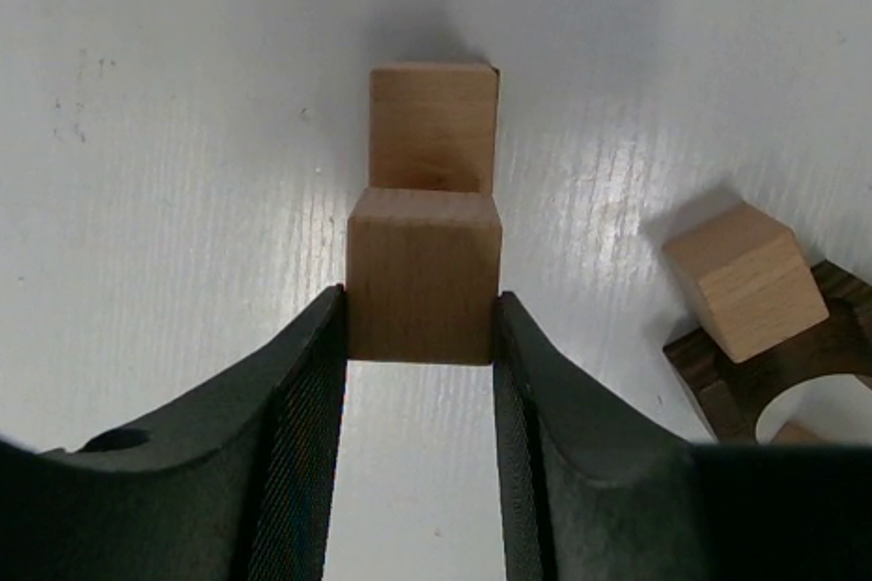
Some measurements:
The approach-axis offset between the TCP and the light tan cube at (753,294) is 3.1 cm.
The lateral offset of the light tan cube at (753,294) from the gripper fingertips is 8.9 cm to the right.
